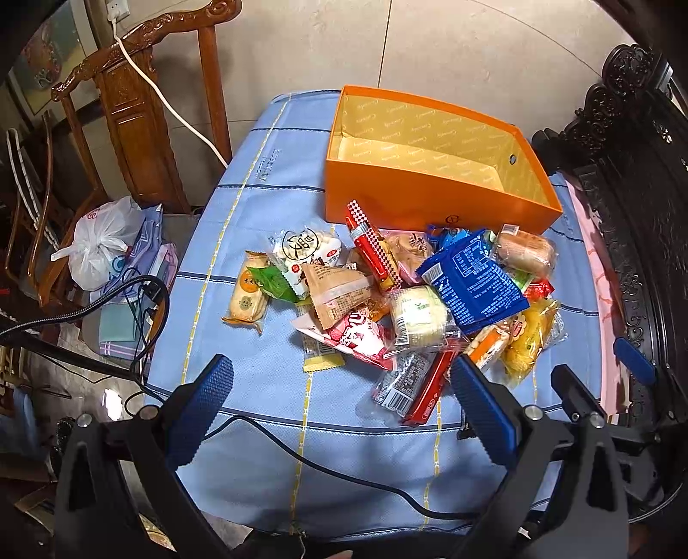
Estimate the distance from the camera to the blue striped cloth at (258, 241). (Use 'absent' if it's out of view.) The camera is 13.9 inches from the blue striped cloth at (258, 241).
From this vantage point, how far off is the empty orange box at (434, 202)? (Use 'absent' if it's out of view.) Estimated at 12.0 inches.
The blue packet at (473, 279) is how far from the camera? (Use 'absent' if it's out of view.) 9.3 inches, roughly.
